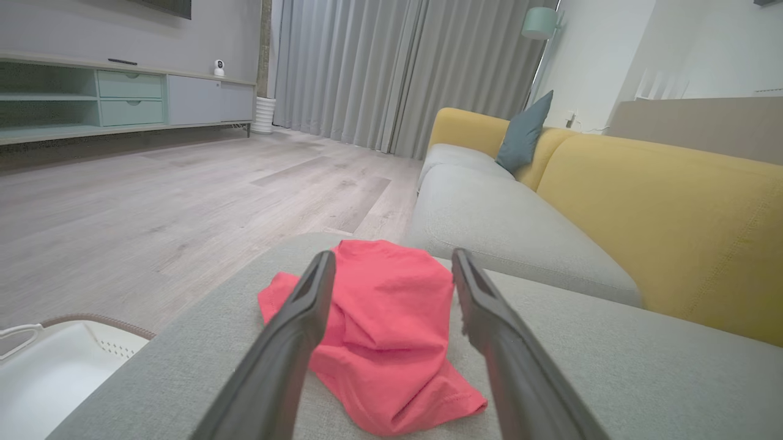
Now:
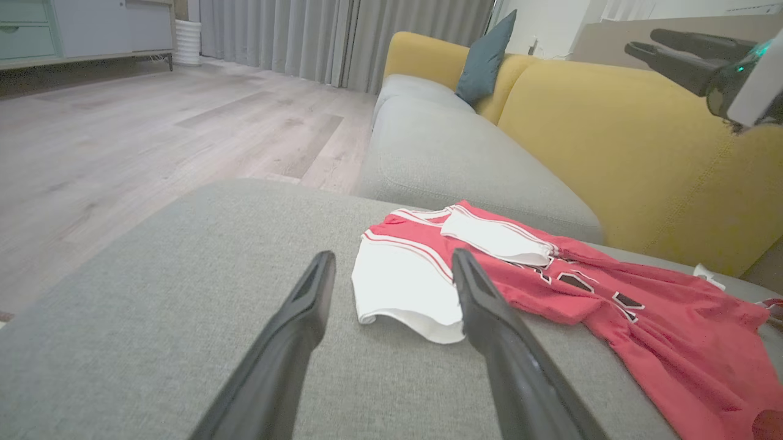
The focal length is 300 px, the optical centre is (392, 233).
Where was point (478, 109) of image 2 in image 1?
[518, 176]
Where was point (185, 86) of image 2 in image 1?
[259, 150]
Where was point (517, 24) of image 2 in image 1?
[554, 103]
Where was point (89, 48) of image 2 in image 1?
[189, 118]
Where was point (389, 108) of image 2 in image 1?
[435, 175]
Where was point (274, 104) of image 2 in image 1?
[331, 167]
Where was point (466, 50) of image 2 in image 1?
[506, 123]
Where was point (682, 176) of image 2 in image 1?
[714, 245]
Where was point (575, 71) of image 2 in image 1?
[610, 145]
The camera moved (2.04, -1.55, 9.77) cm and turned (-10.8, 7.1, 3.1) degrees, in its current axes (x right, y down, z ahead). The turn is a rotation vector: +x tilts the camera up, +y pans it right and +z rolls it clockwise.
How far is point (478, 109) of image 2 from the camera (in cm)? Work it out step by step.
Match in image 1: (518, 176)
Lens distortion: small
Corrected for the turn = (518, 176) rotated by (10.8, -7.1, -3.1) degrees = (477, 112)
Disparity in y = 112 − 109 = 3 px, too small to triangulate
Depth ≈ 180.5 cm
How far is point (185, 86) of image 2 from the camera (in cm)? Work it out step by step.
Match in image 1: (259, 150)
Lens distortion: small
Corrected for the turn = (259, 150) rotated by (10.8, -7.1, -3.1) degrees = (192, 86)
Disparity in x = 192 − 185 = 7 px, too small to triangulate
Depth ≈ 206.2 cm
